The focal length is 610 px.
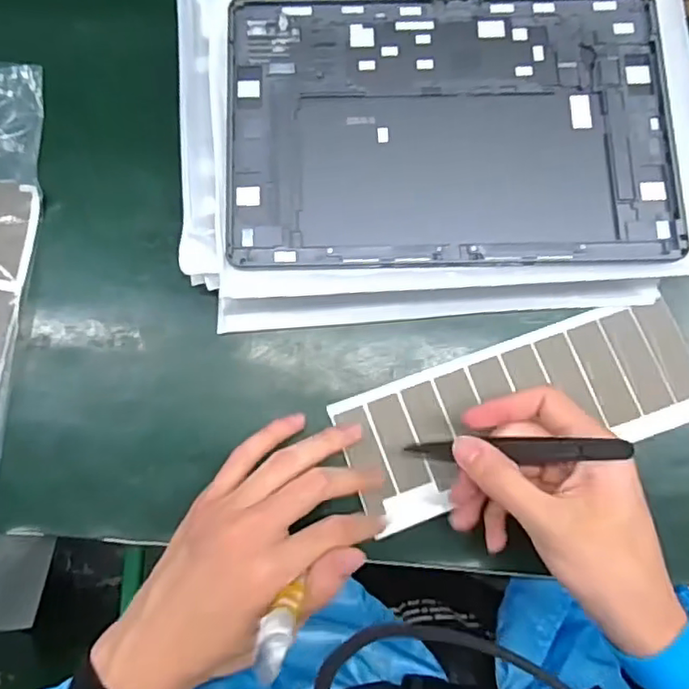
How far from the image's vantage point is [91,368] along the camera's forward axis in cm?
37.1

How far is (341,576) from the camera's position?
0.309 metres

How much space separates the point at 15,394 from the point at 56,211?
12.0cm

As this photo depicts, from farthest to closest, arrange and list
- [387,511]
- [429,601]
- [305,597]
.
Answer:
1. [429,601]
2. [387,511]
3. [305,597]

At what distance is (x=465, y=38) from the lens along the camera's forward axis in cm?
36.2

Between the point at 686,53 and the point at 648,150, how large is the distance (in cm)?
6.8

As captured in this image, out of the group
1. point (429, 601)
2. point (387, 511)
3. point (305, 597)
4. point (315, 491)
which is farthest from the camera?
point (429, 601)

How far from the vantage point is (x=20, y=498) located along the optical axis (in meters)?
0.358

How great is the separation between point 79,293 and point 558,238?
29.2 centimetres

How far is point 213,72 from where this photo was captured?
0.346 m

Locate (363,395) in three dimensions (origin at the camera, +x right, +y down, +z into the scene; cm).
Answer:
(1.0, 3.0, 37.9)

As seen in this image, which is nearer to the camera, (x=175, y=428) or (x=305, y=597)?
(x=305, y=597)

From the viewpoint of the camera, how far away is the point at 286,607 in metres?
0.290

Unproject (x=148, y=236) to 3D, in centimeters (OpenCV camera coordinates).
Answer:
(-13.0, -7.2, 38.9)

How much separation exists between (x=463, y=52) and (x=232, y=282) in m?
0.196

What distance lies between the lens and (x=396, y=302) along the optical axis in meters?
0.383

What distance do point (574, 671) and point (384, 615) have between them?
13.1cm

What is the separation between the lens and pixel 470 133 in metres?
0.355

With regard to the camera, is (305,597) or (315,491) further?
(315,491)

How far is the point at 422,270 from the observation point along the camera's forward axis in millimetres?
342

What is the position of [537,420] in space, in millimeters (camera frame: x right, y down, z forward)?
(102, 39, 340)

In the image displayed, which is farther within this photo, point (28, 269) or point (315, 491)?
point (28, 269)

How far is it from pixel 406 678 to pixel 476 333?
0.239 meters
